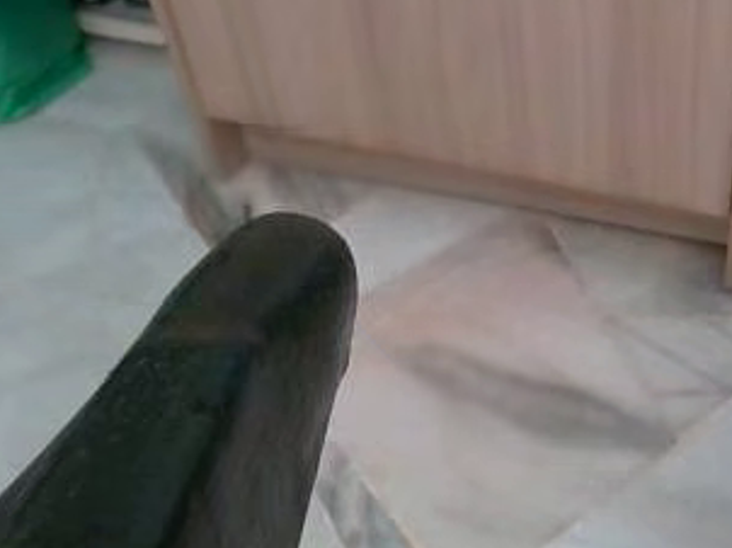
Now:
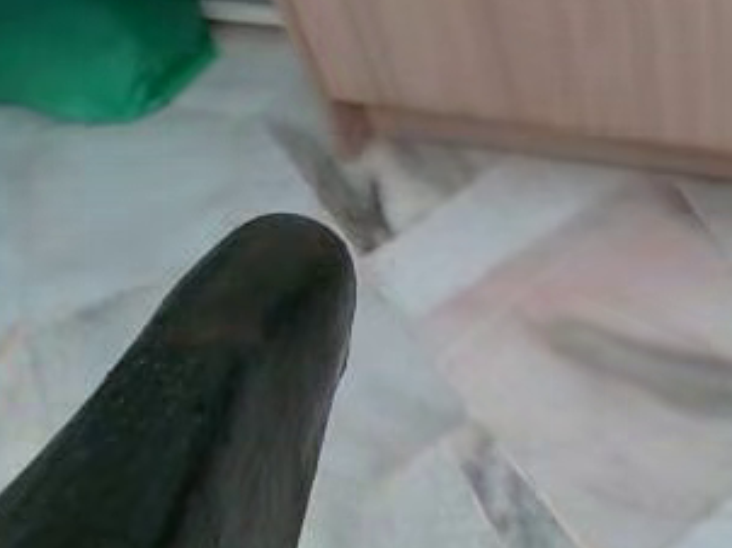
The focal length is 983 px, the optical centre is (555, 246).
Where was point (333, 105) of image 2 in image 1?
[209, 125]
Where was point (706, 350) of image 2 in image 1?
[563, 381]
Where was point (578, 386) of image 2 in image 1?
[436, 411]
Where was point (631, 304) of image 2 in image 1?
[493, 334]
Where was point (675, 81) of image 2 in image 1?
[547, 121]
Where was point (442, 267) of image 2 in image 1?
hidden
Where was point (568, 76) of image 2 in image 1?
[445, 110]
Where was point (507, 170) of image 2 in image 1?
[380, 201]
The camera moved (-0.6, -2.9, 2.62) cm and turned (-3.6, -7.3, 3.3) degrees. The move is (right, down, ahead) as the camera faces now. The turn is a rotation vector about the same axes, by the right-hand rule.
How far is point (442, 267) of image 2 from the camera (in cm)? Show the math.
In image 1: hidden, so can't triangulate
Depth ≈ 95.7 cm
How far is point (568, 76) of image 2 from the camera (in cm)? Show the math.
In image 1: (445, 110)
Lens distortion: small
Without the rotation = (445, 110) rotated by (3.6, 7.3, -3.3) degrees = (561, 50)
Disparity in y = 50 - 76 = -26 px
Pixels from centre = 50 - 246 = -196 px
Depth = (focal length · move down - pixels from centre · move ahead) / disparity = (983 · (-2.9) - (-196) · 2.62) / (-26) = (-2850.7 - (-513.52)) / (-26) = -2337.18 / (-26) = 89.9 cm
